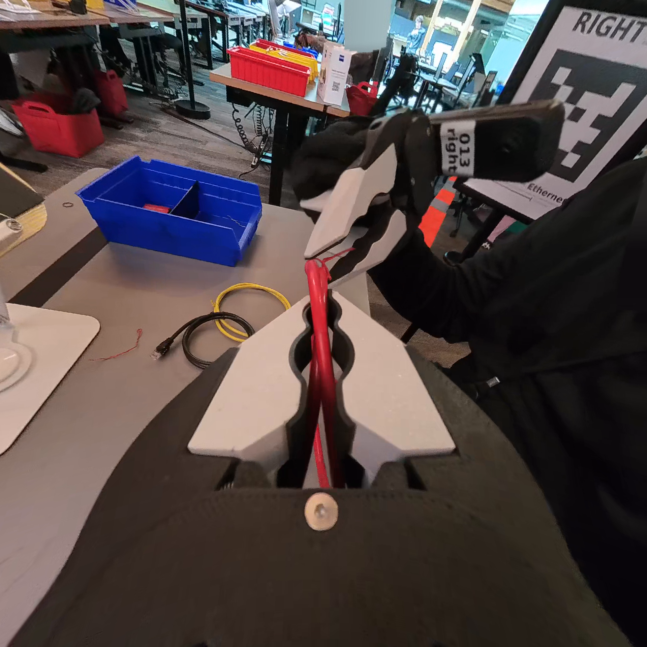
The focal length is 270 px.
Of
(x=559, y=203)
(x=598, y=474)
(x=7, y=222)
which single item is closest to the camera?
(x=598, y=474)

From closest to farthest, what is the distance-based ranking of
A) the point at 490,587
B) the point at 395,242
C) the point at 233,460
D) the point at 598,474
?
the point at 490,587 < the point at 233,460 < the point at 395,242 < the point at 598,474

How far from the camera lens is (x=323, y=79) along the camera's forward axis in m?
1.53

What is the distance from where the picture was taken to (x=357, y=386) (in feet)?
0.26

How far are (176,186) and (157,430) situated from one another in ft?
2.51

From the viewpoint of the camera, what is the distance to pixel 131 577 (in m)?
0.04

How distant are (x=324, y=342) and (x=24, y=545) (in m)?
0.40

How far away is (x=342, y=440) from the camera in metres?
0.07

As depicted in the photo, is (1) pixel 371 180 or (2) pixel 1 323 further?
(2) pixel 1 323

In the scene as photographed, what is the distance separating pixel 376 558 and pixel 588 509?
13.48 inches

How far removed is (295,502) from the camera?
1.98 inches

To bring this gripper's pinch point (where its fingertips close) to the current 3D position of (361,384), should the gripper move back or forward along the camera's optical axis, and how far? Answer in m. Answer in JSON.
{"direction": "back", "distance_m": 0.071}

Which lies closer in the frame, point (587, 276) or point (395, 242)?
point (395, 242)

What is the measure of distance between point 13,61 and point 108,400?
3679 millimetres

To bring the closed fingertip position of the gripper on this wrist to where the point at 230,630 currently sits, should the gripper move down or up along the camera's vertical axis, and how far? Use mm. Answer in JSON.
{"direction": "down", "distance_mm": 58}

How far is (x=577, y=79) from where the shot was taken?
44.3 cm

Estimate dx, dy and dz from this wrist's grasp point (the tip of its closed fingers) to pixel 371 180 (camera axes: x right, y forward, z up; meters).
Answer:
(0.031, 0.024, 0.077)

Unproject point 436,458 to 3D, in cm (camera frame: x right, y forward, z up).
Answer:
(2.6, 6.2, -3.1)

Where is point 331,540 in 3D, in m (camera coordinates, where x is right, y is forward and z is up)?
(0.001, 0.046, -0.037)

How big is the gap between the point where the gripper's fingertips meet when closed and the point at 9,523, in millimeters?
410

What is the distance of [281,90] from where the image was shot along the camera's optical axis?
4.873ft

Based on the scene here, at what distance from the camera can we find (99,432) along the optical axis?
13.61 inches

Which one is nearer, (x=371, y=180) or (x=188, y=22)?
(x=371, y=180)

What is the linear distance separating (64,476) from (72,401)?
0.313ft

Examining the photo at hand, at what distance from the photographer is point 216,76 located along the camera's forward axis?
1407 millimetres

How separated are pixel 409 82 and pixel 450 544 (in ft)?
21.91

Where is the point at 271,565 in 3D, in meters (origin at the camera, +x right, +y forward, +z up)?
(-0.008, 0.043, -0.038)
